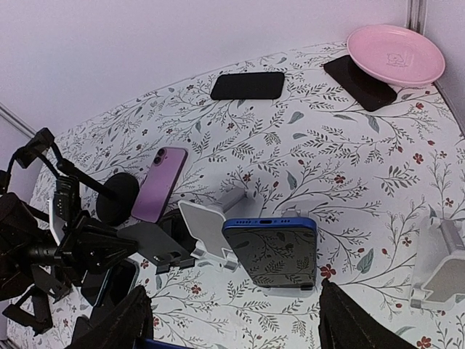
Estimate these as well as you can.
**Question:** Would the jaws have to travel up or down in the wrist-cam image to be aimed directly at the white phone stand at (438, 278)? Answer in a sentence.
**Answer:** Camera frame says down.

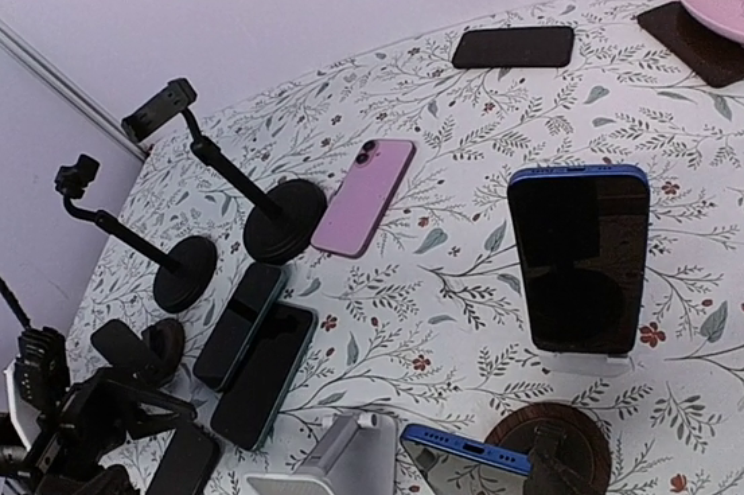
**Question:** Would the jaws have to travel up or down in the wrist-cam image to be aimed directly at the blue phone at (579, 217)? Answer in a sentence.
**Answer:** Camera frame says up.

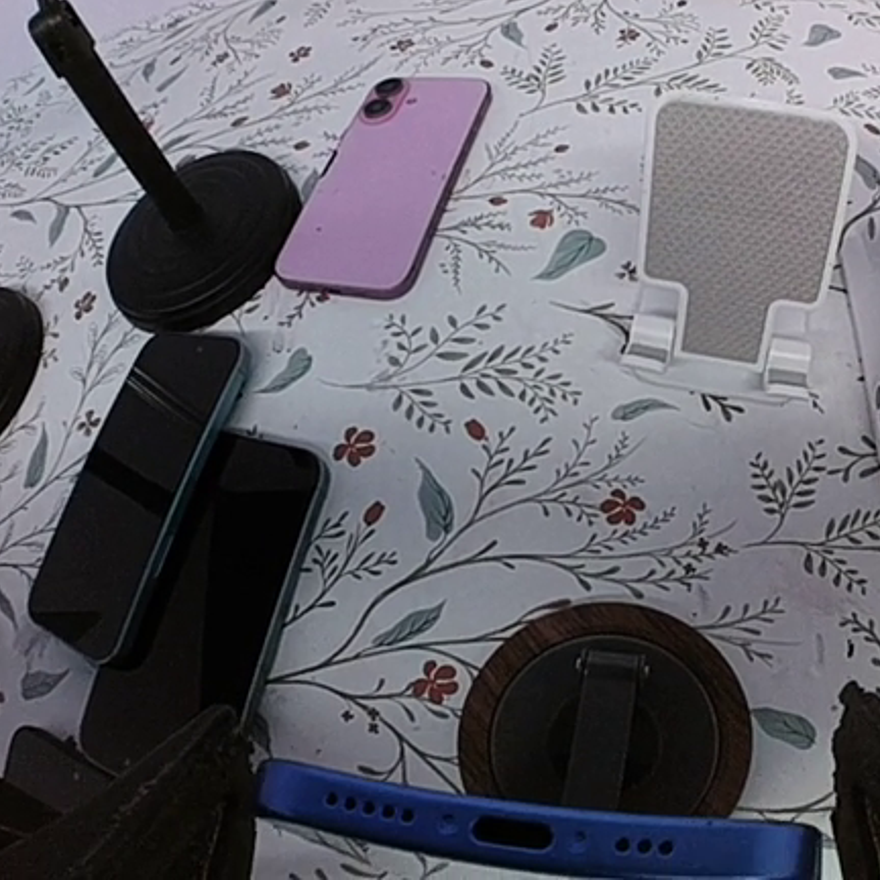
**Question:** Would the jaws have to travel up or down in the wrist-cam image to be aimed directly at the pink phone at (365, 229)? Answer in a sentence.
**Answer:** Camera frame says up.

